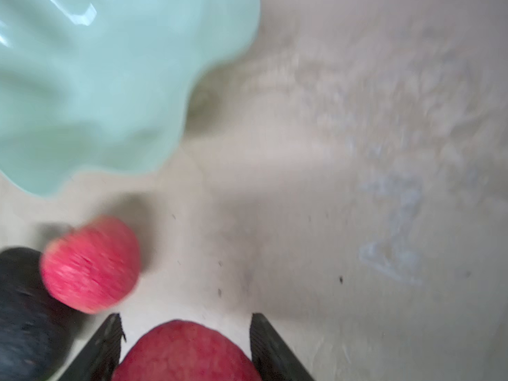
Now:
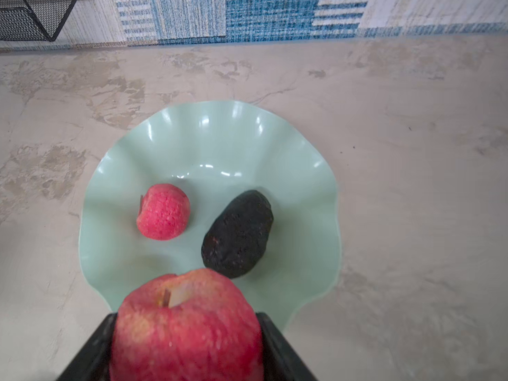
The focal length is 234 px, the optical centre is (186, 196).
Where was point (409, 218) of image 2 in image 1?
out of view
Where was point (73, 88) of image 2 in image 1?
out of view
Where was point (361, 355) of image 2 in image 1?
[318, 152]
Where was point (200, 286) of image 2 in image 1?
moved
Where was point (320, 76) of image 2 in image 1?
out of view
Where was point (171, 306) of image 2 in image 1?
moved
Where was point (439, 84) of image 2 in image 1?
out of view
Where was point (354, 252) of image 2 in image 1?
[307, 38]
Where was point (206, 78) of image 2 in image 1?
out of view
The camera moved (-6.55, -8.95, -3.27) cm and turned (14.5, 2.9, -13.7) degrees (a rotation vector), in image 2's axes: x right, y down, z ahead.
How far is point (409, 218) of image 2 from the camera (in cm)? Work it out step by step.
Same point in image 1: out of view, so can't triangulate
Depth by eye ~ 23.0 cm
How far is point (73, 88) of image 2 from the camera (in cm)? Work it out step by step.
Same point in image 1: out of view, so can't triangulate
Depth by eye ~ 41.5 cm
